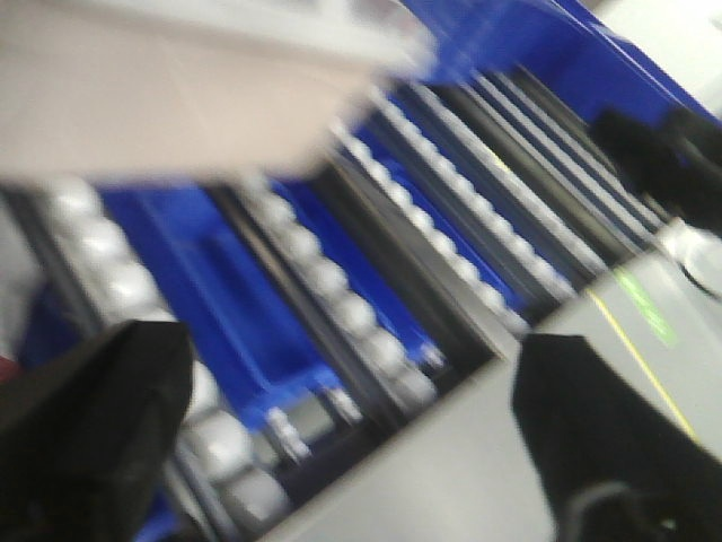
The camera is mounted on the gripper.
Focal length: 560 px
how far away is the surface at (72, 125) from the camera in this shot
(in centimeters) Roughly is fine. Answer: It's about 31 cm away.
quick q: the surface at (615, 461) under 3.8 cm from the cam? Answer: nope
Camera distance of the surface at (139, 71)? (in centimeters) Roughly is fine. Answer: Estimated at 30 cm.
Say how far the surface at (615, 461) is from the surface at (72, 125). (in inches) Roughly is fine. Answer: My estimate is 12 in.
